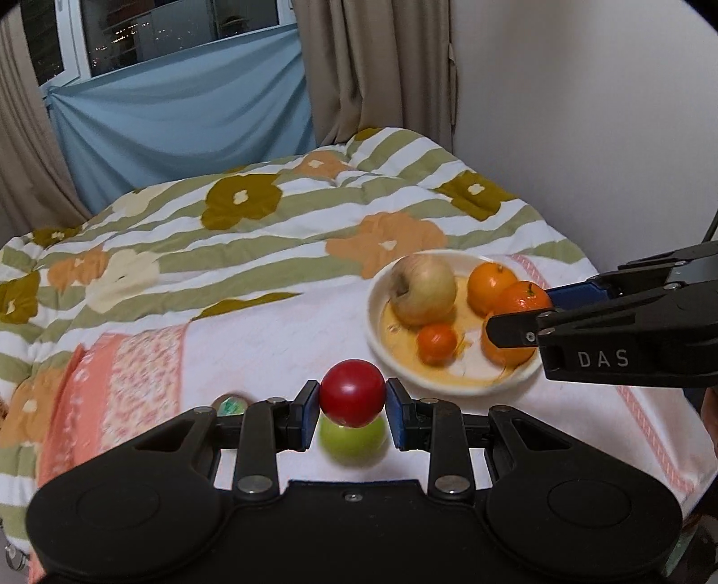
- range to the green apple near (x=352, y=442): 0.24 m
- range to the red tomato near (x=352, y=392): 0.14 m
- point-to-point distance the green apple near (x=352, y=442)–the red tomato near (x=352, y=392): 0.12 m
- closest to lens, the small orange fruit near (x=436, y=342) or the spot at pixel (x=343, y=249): The small orange fruit near (x=436, y=342)
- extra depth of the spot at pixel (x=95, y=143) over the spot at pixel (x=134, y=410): 0.71 m
